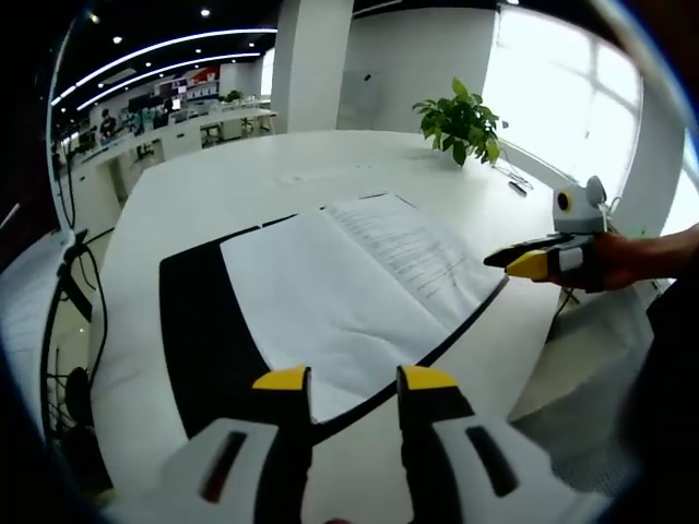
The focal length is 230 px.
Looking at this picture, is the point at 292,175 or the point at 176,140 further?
the point at 176,140

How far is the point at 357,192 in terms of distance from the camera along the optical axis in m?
0.499

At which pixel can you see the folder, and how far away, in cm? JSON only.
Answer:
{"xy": [196, 328], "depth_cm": 21.3}

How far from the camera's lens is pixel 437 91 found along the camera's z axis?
6.608ft

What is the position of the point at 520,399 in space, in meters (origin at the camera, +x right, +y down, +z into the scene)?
(0.200, 0.162, 0.182)

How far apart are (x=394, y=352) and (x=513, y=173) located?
1.532 metres

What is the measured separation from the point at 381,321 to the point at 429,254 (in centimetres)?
15.0

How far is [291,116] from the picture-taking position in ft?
7.591

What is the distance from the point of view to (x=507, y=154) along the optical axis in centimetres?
178.9

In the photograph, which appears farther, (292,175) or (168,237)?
(292,175)

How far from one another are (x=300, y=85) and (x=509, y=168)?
2.391 m

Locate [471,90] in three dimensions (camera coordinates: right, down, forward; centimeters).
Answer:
(130.7, -189.0, 174.2)

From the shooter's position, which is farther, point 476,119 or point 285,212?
point 476,119

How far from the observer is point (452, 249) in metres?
0.362

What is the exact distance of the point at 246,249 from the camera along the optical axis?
0.318m

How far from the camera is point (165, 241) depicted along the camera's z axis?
1.020 feet

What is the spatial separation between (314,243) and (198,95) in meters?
7.687

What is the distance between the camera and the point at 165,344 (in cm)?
18.7
